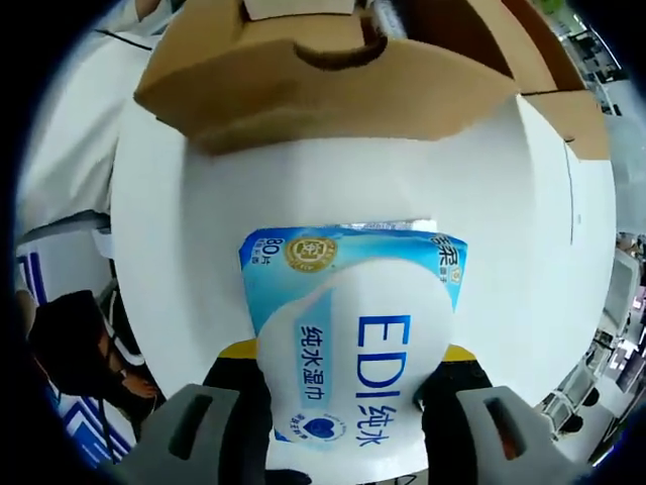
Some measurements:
Tell me how far into the scene pixel (404, 289) sits, measured from the camera. Use a full sentence.
The scene depth at pixel (404, 289) is 6.5 cm.
Tell me how far into the scene pixel (427, 284) sits, measured from the camera. Use a full sentence.
The scene depth at pixel (427, 284) is 6.5 cm.
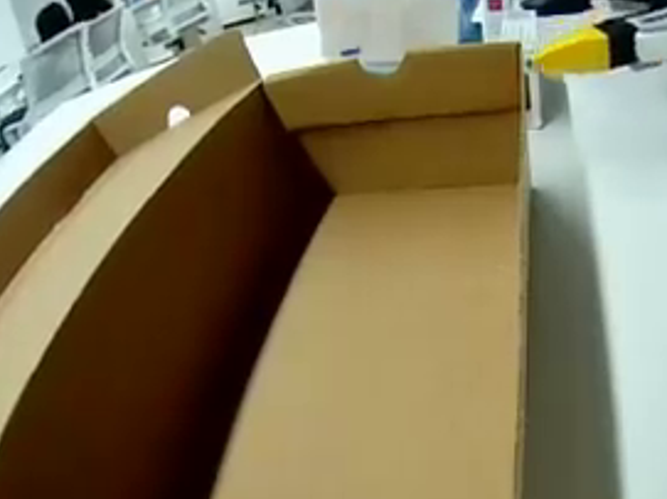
Tell me how far into the scene pixel (131, 197) sits, measured from the camera. Use a full sentence.
The scene depth at pixel (131, 197) is 24.3 cm.
Tell me how far into the scene pixel (244, 131) sits, measured from the camera. Use a full sentence.
The scene depth at pixel (244, 131) is 29.2 cm.
